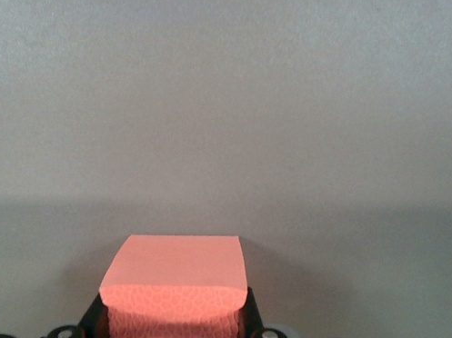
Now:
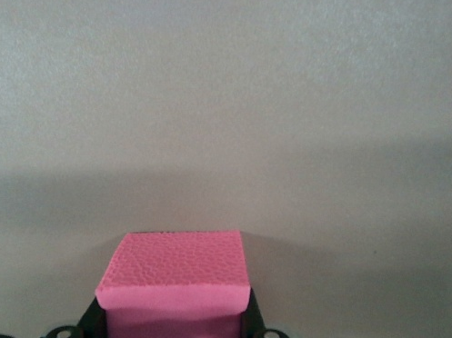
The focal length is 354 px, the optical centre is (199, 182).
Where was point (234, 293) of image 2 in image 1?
moved
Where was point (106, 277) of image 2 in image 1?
moved
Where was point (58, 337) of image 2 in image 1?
on the gripper
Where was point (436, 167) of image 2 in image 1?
out of view
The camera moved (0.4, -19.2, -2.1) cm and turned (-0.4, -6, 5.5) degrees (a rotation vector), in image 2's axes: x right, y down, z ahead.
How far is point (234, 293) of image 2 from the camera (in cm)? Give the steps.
Same point in image 1: it moved, so can't triangulate
Depth ≈ 12.6 cm
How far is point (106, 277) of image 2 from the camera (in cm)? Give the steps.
Same point in image 1: it moved, so can't triangulate
Depth ≈ 13.3 cm
